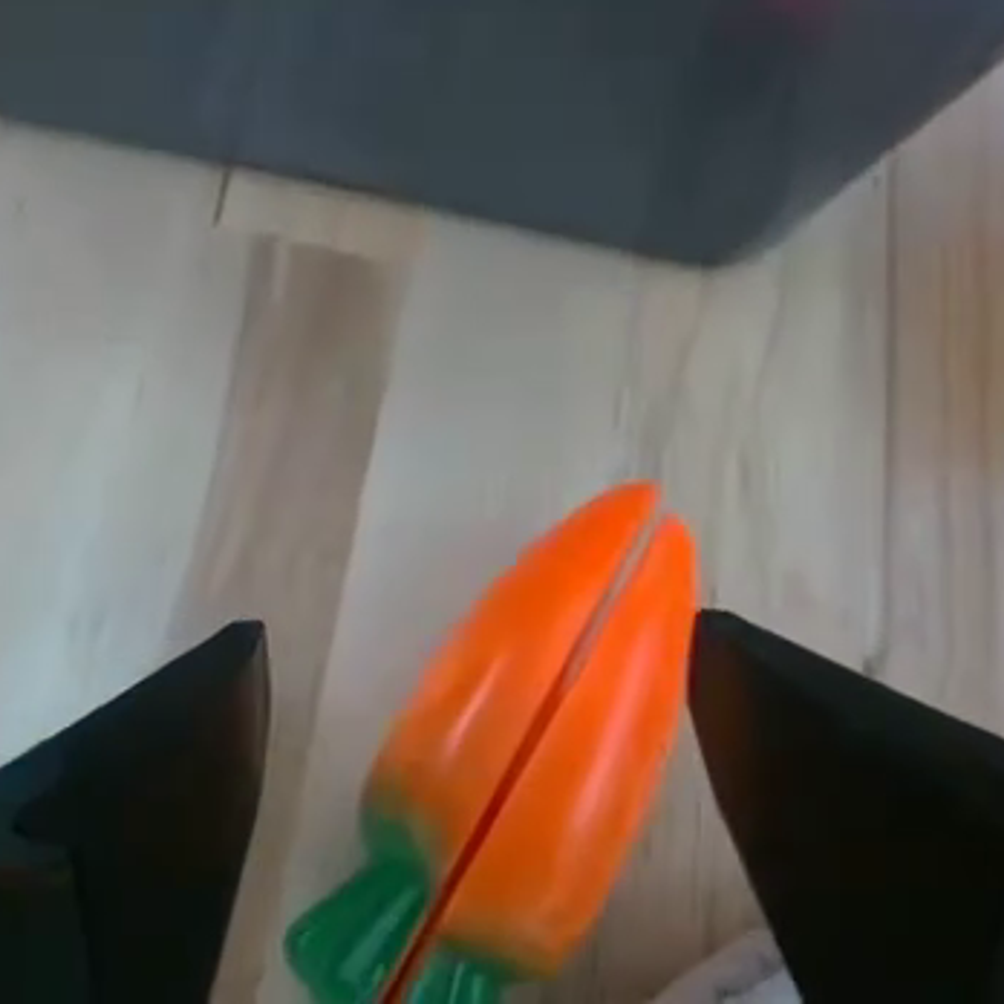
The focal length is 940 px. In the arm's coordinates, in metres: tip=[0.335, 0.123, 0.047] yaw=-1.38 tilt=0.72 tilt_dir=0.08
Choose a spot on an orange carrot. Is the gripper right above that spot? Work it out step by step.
Orange carrot: pixel (558, 653)
Where the gripper would land: (443, 692)
Error right in the picture ≈ 0.015 m
Error up in the picture ≈ 0.005 m
Picture right, in the arm's axes = (cos(yaw), sin(yaw)) = (cos(-1.38), sin(-1.38)) = (0.190, -0.982)
Picture up, in the arm's axes = (-sin(yaw), cos(yaw)) = (0.982, 0.190)
Move = error right × picture right + error up × picture up = 0.015 × (0.190, -0.982) + 0.005 × (0.982, 0.190) = (0.008, -0.014) m
Goal = tip + move = (0.335, 0.123) + (0.008, -0.014) = (0.343, 0.109) m
Distance to move = √(0.008² + (-0.014)²) = 0.016 m
Lined up (within 0.02 m)? 0.016 < 0.02, so yes
